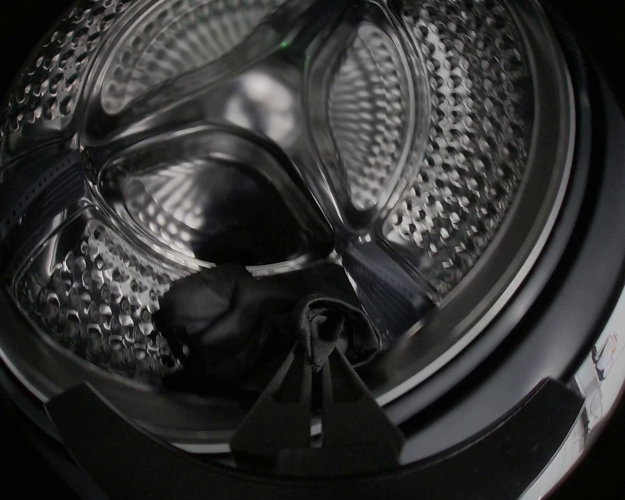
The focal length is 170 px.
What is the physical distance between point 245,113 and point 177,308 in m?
0.213

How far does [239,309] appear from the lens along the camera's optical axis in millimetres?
145

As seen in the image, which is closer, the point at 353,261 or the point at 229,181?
the point at 229,181

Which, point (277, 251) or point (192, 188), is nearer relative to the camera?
point (192, 188)

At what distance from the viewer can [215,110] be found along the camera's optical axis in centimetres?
12.5

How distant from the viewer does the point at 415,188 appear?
0.764 ft

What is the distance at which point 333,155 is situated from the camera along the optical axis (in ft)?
0.645

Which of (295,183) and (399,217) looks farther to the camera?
(399,217)

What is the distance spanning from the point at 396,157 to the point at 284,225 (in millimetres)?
218

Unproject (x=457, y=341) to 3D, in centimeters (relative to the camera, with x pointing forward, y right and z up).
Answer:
(7.3, 8.6, -5.5)

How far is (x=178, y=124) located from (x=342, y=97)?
189 millimetres

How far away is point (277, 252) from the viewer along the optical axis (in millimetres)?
274

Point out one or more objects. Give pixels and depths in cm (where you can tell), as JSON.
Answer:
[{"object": "drum", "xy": [456, 130]}, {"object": "dark garment", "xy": [221, 319], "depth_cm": 13.9}]

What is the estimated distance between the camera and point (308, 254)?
0.930 feet

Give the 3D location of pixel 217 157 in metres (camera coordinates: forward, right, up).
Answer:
(0.159, -0.105, 0.102)

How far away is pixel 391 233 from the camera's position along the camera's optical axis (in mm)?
271

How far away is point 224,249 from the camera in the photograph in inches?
9.49

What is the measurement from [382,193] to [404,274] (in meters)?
0.150
